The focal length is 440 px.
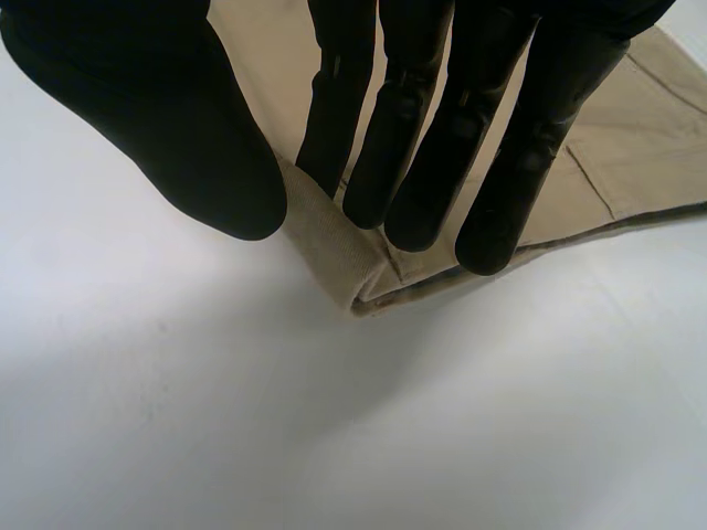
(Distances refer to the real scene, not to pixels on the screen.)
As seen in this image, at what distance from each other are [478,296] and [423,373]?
52 mm

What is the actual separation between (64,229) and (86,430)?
0.087 m

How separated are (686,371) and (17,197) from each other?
0.345 m

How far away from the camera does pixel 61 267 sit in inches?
7.20

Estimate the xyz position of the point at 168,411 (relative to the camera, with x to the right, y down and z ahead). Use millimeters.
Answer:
(-71, 59, 169)

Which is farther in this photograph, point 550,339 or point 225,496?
point 550,339

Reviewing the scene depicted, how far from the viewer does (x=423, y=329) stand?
0.685 feet

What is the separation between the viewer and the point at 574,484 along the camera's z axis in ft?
0.641

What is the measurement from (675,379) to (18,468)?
0.302 metres

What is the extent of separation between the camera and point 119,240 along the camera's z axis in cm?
19.3

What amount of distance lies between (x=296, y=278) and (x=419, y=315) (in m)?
0.062

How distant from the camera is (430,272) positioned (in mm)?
220

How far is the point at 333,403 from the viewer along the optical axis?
18.5cm

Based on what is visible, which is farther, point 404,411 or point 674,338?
point 674,338

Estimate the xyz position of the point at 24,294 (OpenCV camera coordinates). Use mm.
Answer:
(-132, 13, 176)

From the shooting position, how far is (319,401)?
0.184 meters

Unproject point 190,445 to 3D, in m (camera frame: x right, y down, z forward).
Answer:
(-0.061, 0.071, 0.166)

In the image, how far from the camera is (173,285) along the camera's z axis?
189 millimetres

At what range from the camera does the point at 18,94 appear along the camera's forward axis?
0.212 m

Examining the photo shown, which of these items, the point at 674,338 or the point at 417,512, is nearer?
the point at 417,512

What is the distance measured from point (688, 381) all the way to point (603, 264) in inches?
2.93
